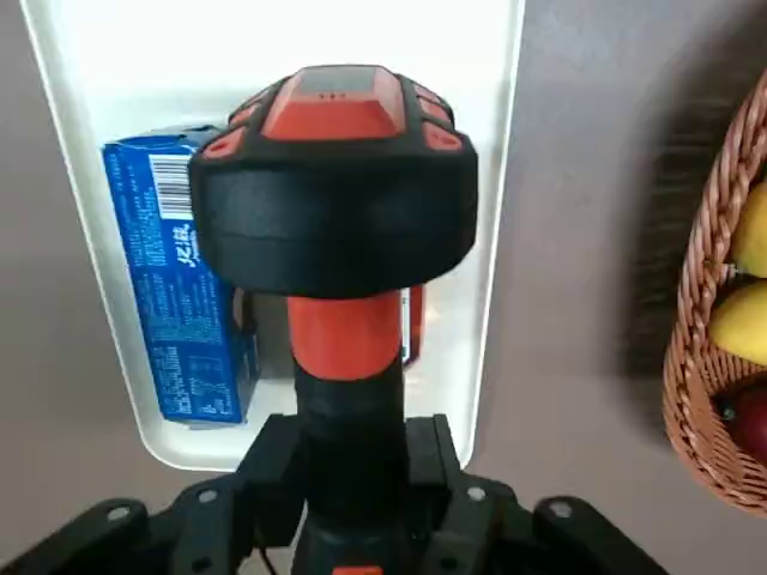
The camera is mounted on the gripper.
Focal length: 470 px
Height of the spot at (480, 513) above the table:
22.0 cm
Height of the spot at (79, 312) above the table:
0.0 cm
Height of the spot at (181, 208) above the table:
5.6 cm
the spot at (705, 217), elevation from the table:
5.8 cm
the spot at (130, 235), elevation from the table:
5.6 cm
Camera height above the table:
28.9 cm
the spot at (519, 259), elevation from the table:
0.0 cm
